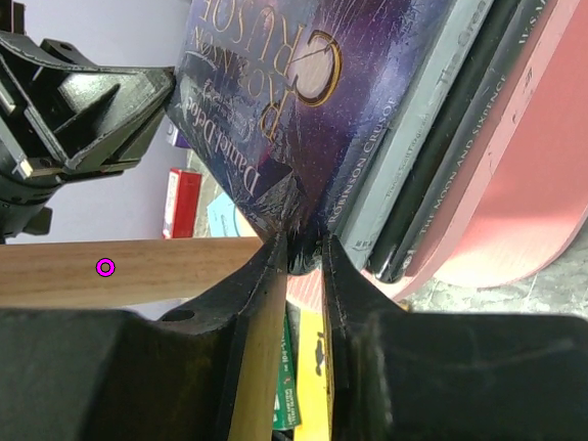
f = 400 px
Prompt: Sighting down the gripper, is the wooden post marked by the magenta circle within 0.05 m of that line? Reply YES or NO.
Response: NO

